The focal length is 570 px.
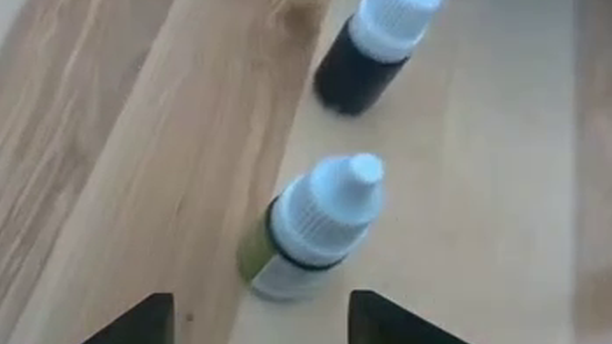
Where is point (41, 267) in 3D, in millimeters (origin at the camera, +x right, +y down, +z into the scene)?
(-59, 21, 118)

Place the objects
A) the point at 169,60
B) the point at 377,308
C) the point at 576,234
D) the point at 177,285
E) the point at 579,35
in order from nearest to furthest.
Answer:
the point at 377,308 < the point at 177,285 < the point at 169,60 < the point at 576,234 < the point at 579,35

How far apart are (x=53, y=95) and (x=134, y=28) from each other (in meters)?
0.032

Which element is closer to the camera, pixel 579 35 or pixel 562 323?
pixel 562 323

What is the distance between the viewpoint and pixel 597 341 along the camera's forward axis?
0.538 feet

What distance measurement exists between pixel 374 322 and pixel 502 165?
10.6 centimetres

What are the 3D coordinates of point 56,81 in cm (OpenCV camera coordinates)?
(-6.5, -2.4, 14.2)

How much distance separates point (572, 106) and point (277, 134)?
107 millimetres

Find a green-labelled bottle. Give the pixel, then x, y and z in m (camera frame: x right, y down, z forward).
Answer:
(311, 229), at (0.001, 0.011, 0.108)

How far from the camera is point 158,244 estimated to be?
13.1 centimetres

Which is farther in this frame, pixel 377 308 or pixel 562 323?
pixel 562 323

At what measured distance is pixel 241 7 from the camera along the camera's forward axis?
0.579 feet

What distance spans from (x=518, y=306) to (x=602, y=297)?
0.029 m

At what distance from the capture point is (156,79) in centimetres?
15.3

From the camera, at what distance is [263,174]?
0.151m

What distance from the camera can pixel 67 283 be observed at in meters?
0.118

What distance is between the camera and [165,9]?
166 mm

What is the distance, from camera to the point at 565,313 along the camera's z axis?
0.539ft
